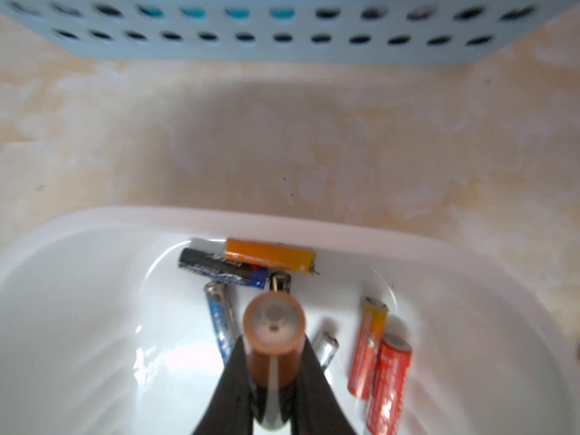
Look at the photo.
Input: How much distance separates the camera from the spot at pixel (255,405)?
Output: 6.6 cm
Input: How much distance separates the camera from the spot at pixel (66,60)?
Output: 11.3 cm
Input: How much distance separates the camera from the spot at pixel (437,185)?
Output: 12.5 cm
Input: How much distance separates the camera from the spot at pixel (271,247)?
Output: 11.3 cm
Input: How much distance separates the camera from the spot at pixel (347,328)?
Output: 12.9 cm
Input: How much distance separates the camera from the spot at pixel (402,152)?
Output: 12.3 cm
